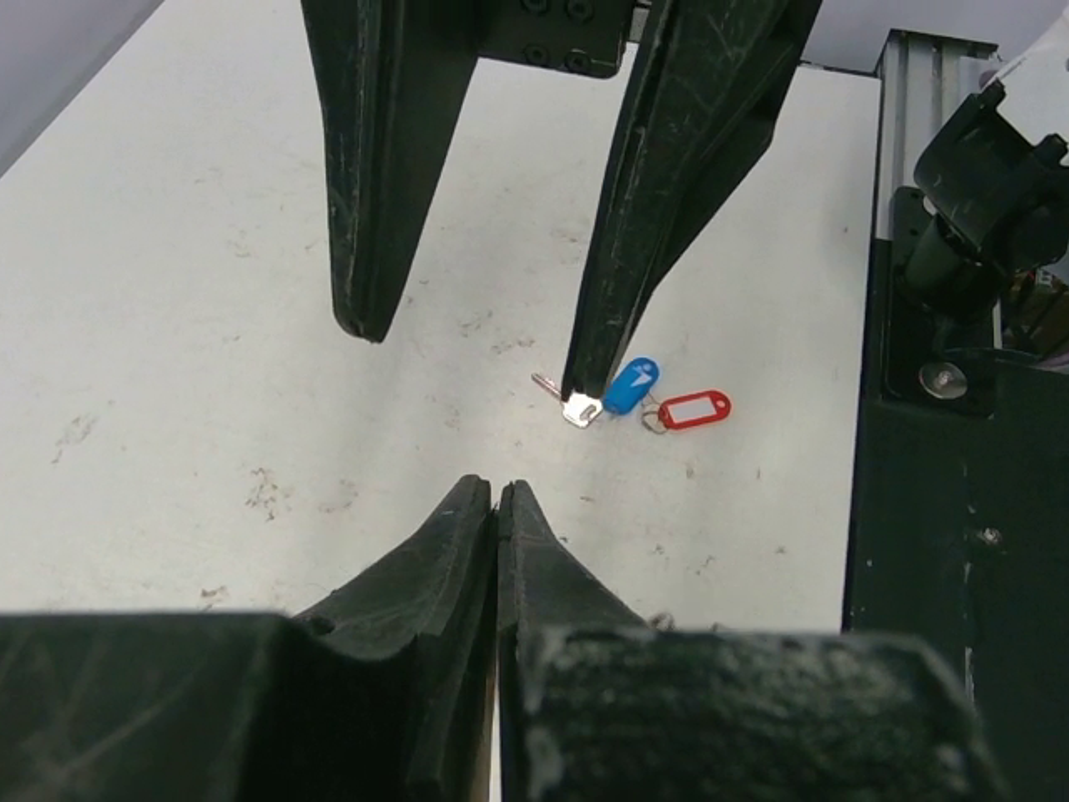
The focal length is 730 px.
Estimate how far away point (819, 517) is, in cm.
43.6
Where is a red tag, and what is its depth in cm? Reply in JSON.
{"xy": [690, 410], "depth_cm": 47.2}
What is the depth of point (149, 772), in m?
0.029
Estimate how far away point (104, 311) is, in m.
0.531
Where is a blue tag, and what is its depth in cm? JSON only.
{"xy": [632, 388], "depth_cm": 47.8}
